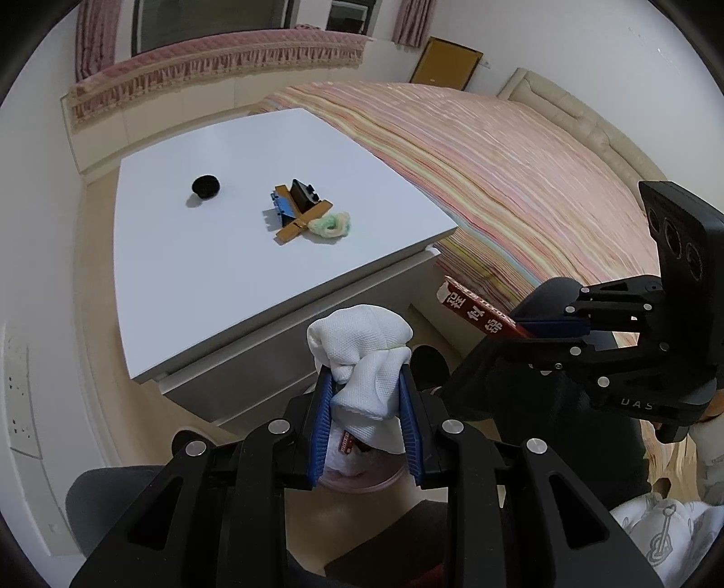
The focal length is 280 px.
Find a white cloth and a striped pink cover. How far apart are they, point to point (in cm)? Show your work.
White cloth: pixel (360, 342), depth ≈ 11.2 cm
Striped pink cover: pixel (539, 209), depth ≈ 54.8 cm
Gap across the image ≈ 48.9 cm
Depth gap = 54.8 − 11.2 = 43.6 cm
Straight-line distance = √(gap across the image² + depth gap²) = √(48.9² + 43.6²) = 65.5 cm
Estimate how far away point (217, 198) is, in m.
0.25
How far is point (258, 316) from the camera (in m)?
0.20
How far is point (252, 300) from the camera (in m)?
0.19
